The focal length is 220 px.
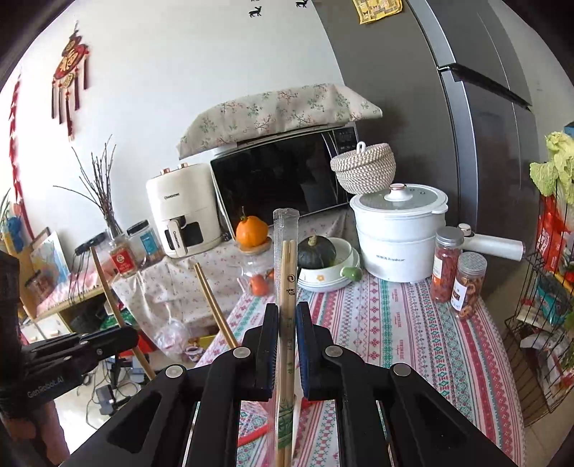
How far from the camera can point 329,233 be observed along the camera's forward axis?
73.1cm

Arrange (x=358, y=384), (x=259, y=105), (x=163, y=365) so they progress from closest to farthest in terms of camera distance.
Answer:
1. (x=358, y=384)
2. (x=259, y=105)
3. (x=163, y=365)

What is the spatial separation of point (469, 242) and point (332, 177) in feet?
1.427

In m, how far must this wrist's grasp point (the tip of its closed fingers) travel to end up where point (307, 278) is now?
0.367

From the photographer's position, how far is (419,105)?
18.24 inches

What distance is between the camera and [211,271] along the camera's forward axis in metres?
0.705

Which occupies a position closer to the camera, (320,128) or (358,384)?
(358,384)

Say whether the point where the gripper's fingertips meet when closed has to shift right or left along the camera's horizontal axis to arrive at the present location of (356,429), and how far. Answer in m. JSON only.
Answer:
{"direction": "right", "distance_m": 0.017}

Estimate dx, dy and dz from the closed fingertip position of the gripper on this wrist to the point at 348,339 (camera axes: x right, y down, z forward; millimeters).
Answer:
(109, 123, 247)

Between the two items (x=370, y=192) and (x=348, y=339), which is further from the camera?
(x=370, y=192)

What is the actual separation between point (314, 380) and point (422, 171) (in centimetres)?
73.8

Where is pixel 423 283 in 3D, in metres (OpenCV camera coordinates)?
(0.311, 0.070, 0.437)

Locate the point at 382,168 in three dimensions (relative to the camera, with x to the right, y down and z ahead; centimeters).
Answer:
(22.0, -19.8, 46.0)

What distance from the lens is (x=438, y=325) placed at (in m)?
0.328

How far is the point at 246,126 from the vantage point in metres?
0.511

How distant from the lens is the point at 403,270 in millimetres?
429

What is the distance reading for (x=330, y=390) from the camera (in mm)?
66

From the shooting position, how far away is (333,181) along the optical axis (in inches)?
25.55

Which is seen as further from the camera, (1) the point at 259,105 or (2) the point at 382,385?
(1) the point at 259,105

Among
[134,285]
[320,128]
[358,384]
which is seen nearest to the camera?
[358,384]

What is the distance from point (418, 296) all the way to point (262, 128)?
1.841 ft

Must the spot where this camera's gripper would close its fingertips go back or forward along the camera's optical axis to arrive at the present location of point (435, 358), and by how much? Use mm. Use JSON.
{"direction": "forward", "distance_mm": 144}

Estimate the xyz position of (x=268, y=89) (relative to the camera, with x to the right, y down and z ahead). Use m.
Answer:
(-0.084, -0.687, 0.747)

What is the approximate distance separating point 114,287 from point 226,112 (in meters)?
0.735

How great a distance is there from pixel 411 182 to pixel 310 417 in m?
0.747

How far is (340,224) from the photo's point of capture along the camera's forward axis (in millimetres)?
737
